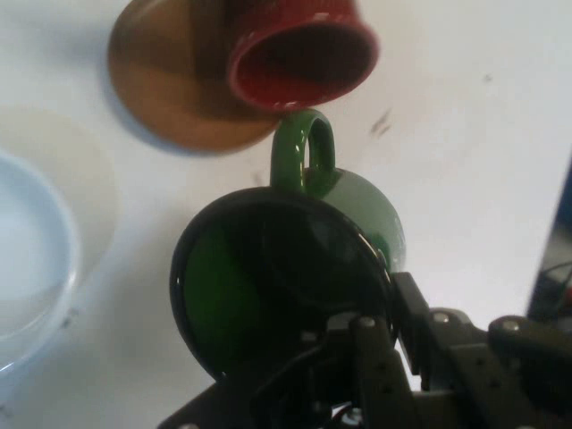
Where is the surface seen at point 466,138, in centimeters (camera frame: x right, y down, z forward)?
(14.7, -6.1, 44.3)

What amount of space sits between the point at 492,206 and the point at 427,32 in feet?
0.518

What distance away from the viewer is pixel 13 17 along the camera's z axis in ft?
1.401

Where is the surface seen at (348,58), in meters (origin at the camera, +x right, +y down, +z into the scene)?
(0.042, -0.107, 0.374)

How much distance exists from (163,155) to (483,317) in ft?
0.895

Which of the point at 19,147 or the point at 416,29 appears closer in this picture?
the point at 19,147

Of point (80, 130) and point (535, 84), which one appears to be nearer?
point (80, 130)

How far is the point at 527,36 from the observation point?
0.472m

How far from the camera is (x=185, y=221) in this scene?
40.6cm

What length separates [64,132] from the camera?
0.411m

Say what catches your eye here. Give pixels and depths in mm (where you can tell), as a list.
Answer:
- red mug [299,49]: 399 mm
- green mug [357,206]
- bowl [31,258]: 385 mm

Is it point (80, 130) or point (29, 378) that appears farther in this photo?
point (80, 130)

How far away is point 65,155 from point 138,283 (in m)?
0.112

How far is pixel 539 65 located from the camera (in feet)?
1.531

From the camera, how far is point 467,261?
16.56 inches

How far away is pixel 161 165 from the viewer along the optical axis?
1.353 feet

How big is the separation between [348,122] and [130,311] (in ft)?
0.725

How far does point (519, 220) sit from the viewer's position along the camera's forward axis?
43.2cm
